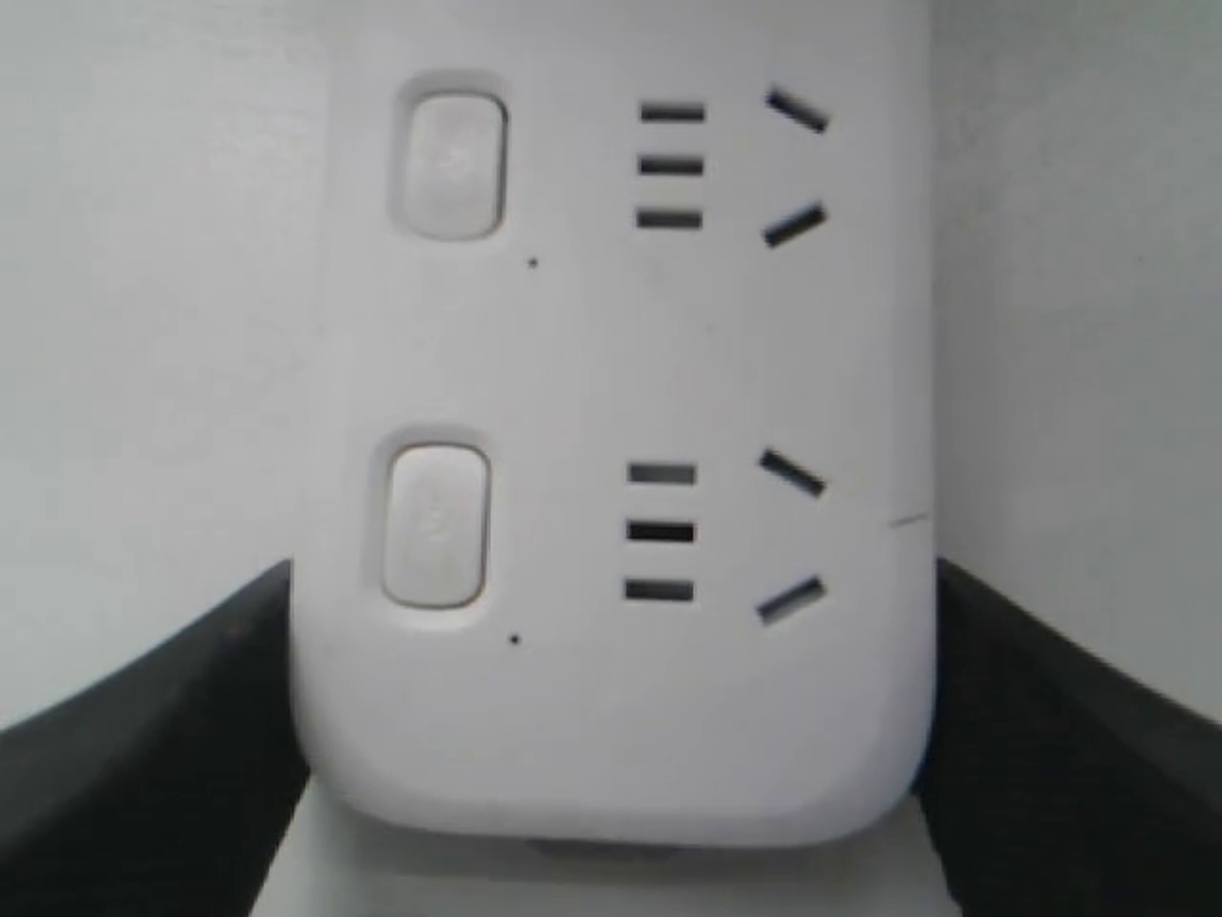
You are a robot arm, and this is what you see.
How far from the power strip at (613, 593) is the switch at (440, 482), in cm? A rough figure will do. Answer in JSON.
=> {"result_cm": 2}
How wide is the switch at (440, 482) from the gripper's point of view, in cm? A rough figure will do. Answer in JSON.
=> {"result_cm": 1}
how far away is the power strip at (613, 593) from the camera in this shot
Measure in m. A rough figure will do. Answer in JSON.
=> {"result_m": 0.10}
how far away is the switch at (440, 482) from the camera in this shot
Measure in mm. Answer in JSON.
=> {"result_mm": 99}
